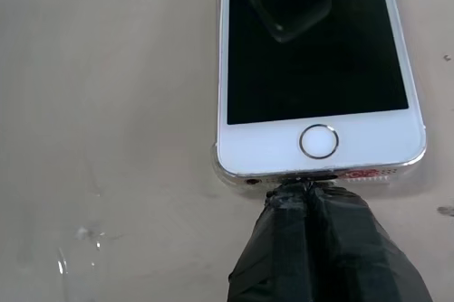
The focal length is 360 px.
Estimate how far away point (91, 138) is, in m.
0.12
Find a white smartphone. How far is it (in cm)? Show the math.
Location: (319, 101)
Edges: (219, 66), (410, 66)
Size in the image = 410 − 219 = 191 px
Actual size ≈ 5.9 cm
Depth = focal length × actual size / size in the image = 360 × 5.9 / 191 = 11.1 cm
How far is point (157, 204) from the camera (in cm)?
10.9
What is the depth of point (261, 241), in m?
0.07
